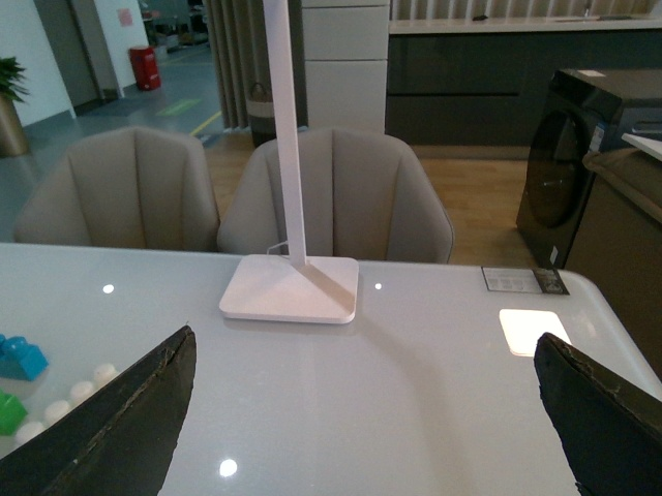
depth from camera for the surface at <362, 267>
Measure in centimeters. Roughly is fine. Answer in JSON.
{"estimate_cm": 79}
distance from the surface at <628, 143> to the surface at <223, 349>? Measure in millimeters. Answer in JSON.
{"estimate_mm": 1636}
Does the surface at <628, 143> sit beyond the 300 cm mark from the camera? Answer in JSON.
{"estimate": false}
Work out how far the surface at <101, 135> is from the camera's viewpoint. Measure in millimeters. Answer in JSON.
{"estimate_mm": 1014}
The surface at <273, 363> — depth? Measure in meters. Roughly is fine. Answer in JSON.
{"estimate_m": 0.60}
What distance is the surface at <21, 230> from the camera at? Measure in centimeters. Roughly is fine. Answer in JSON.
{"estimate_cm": 93}
